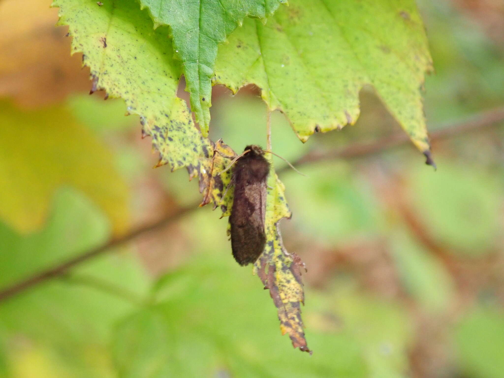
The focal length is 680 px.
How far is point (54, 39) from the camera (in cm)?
14.4
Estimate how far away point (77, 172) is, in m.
0.163
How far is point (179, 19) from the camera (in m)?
0.100
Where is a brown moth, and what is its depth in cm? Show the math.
Pixel: (248, 205)
Endpoints: (245, 264), (252, 145)
Size in the image = √((252 - 245)² + (264 - 145)²) = 119 px
Actual size ≈ 1.9 cm
Depth = focal length × actual size / size in the image = 680 × 1.9 / 119 = 10.9 cm
